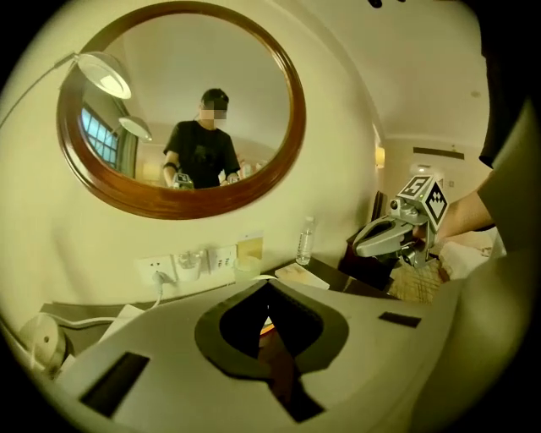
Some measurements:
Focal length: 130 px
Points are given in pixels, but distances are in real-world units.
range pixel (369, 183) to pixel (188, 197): 79.1 in
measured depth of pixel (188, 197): 10.5 in
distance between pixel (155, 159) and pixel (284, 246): 20.7 in
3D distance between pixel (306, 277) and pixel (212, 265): 13.0 in
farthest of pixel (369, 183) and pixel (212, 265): pixel (369, 183)
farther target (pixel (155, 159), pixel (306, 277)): pixel (306, 277)
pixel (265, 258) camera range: 19.0 in
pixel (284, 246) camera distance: 21.3 in
